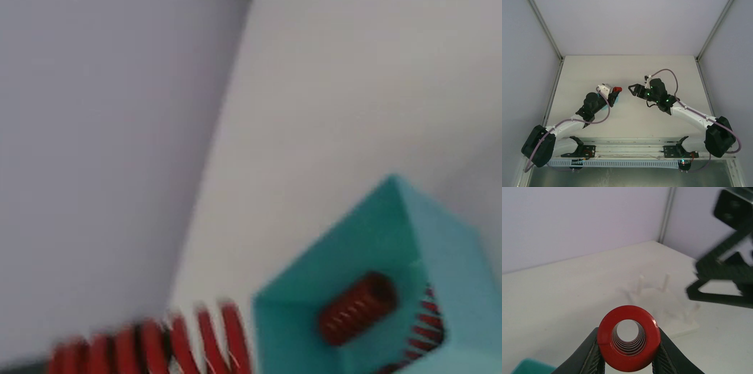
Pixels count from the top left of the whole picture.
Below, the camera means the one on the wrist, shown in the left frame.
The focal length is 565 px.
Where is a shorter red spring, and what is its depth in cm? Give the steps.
Position in the image: (358, 308)
Opposite edges: (321, 335), (392, 283)
Size in the image = √((392 - 321)² + (335 - 283)²) = 88 px
Real size ≈ 6.2 cm
Depth = focal length · real size / size in the image = 565 · 6.2 / 88 = 39.8 cm
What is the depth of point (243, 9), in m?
0.77
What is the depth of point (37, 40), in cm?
59.4
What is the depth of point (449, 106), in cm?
39.3
